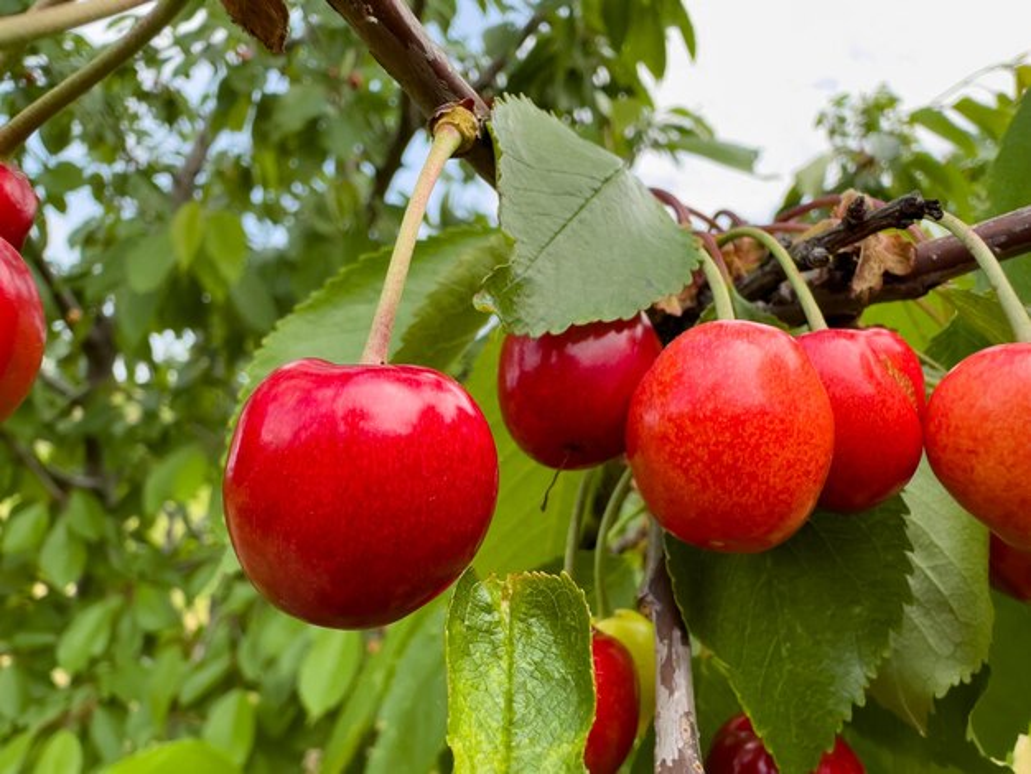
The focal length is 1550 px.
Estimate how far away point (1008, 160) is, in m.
0.22
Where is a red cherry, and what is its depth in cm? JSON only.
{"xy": [358, 488], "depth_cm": 13.5}
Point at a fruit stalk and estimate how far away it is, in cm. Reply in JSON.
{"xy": [410, 224], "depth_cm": 14.7}
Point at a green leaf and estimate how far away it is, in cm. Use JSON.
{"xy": [937, 605], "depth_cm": 18.0}
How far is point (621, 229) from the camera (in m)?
0.16
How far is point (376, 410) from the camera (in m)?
0.14
